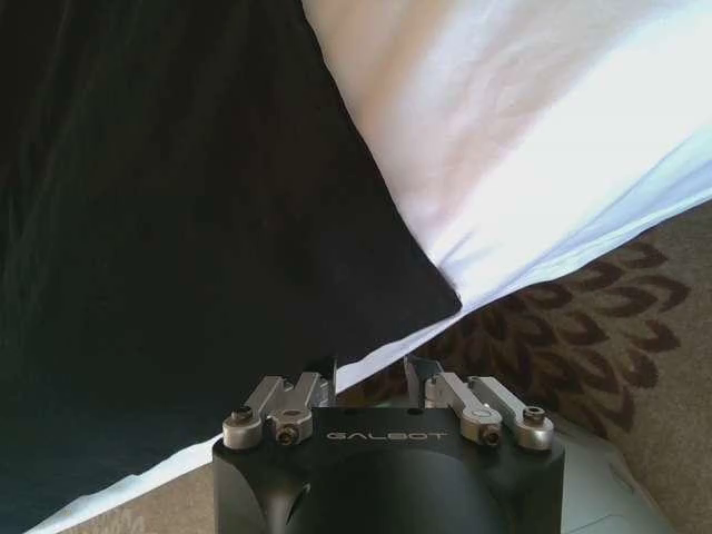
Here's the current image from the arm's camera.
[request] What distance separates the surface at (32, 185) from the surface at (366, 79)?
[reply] Around 24.9 cm
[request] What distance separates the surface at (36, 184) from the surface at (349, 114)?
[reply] Around 23.2 cm
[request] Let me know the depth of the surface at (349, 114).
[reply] Around 22.4 cm
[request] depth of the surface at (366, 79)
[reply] Around 21.6 cm
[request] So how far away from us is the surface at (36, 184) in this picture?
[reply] Around 30.0 cm
